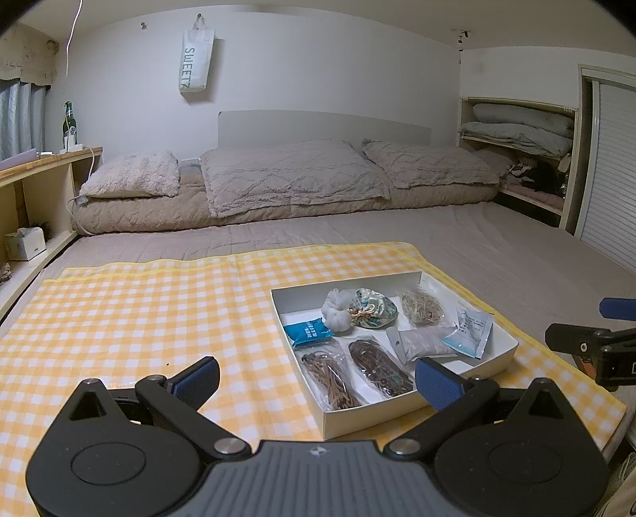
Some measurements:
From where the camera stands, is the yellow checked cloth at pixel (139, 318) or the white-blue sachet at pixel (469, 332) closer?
The white-blue sachet

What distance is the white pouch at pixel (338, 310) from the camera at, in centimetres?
47.8 centimetres

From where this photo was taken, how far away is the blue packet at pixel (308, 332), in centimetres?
44.1 centimetres

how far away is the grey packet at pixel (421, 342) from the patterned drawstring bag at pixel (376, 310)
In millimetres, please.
96 millimetres

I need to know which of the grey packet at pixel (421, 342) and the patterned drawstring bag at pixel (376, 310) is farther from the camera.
The patterned drawstring bag

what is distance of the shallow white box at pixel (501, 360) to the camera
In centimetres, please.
35.7 centimetres

